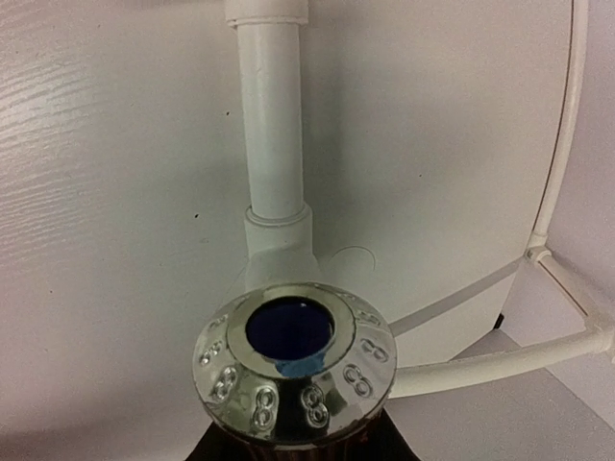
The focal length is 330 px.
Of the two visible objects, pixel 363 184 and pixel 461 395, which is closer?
pixel 363 184

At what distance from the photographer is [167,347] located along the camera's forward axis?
19.0 cm

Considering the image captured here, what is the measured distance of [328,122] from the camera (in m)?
0.171

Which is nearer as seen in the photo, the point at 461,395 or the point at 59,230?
the point at 59,230

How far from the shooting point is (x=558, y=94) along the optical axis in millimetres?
277

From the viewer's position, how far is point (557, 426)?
0.340 m

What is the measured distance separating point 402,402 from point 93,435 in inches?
14.77

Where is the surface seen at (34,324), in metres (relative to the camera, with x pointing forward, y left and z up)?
(0.140, 0.151, -0.053)

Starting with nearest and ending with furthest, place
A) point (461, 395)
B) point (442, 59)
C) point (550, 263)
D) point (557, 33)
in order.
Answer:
point (442, 59) < point (557, 33) < point (550, 263) < point (461, 395)

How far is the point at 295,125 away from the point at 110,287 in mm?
126

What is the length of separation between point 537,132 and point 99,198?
1.278 feet

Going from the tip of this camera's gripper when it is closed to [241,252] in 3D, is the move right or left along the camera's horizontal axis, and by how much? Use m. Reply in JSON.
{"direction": "left", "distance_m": 0.035}

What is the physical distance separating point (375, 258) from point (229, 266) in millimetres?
110

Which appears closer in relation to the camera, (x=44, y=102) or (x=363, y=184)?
(x=44, y=102)

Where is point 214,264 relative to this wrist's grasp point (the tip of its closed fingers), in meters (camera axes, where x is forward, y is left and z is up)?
(0.086, 0.050, 0.033)

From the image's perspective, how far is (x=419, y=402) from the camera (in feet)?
1.307

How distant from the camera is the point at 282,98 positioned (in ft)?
0.422

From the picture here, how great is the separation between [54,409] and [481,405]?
0.512 meters

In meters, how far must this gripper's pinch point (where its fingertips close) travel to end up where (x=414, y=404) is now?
0.388

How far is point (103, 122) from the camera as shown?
0.121 metres

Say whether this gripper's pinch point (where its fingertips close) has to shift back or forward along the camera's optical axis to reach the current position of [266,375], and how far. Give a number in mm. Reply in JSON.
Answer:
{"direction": "back", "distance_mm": 32}

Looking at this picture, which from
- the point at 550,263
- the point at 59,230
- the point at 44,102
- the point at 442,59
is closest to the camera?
the point at 44,102

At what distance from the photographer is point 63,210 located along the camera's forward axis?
0.419 ft

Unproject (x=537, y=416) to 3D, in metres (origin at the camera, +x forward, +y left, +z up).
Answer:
(0.367, -0.370, -0.289)

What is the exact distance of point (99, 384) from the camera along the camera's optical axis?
7.01 inches

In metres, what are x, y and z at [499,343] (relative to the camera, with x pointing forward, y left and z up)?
(0.468, -0.335, -0.189)

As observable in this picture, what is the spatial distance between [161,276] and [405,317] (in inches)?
8.89
